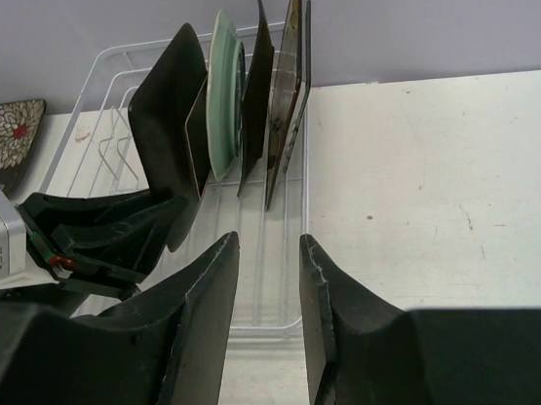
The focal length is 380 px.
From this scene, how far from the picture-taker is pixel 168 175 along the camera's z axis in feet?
1.107

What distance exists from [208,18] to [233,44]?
142 millimetres

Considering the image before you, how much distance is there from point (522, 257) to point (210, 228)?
0.362 meters

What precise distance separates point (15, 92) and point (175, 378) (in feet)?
2.417

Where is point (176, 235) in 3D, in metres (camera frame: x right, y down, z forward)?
(-0.089, 0.031, 0.370)

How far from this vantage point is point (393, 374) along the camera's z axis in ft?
0.144

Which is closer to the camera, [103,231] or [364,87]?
[103,231]

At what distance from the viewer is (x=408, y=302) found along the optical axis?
0.400 metres

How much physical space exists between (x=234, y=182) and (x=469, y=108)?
330 mm

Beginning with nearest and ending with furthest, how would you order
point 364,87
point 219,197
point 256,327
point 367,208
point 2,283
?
point 2,283 < point 256,327 < point 367,208 < point 219,197 < point 364,87

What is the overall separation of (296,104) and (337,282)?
0.877 feet

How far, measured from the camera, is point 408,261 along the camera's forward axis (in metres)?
0.421

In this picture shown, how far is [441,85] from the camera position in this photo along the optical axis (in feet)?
1.731

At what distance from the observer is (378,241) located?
0.438m

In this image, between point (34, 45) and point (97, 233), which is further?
point (34, 45)

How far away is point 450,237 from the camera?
1.391 feet

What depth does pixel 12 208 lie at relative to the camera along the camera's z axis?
0.238m

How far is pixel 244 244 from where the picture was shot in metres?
0.471

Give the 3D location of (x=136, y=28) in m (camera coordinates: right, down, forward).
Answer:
(-0.183, -0.239, 0.526)

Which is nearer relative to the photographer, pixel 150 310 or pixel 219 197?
pixel 150 310

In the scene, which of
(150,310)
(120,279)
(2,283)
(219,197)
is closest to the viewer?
(150,310)

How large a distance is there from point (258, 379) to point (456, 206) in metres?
0.295

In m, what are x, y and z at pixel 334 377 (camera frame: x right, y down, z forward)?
(0.011, 0.029, 0.063)
